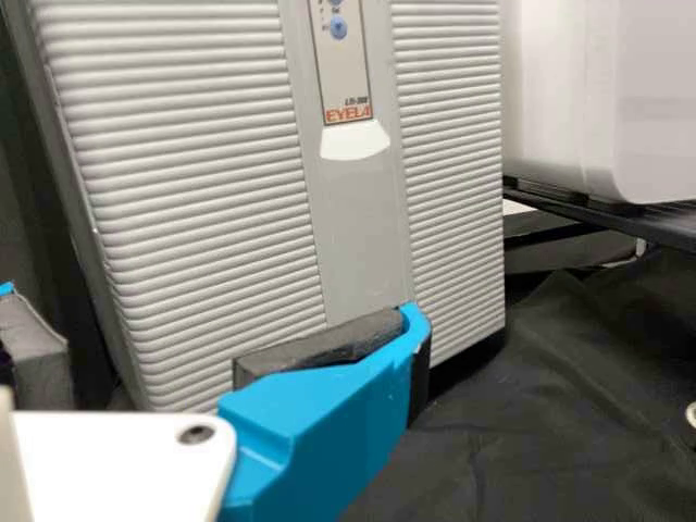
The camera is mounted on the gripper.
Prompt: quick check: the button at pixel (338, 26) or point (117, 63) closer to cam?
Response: point (117, 63)

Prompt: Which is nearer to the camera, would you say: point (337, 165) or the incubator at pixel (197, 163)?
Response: the incubator at pixel (197, 163)

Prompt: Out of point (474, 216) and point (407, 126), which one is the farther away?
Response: point (474, 216)

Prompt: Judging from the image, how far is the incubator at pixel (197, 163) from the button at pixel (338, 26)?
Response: 0.116 m

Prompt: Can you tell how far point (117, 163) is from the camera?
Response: 0.246 m

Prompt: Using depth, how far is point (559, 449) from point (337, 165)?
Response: 0.246 m

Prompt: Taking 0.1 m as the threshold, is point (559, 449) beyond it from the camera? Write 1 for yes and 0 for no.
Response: 1

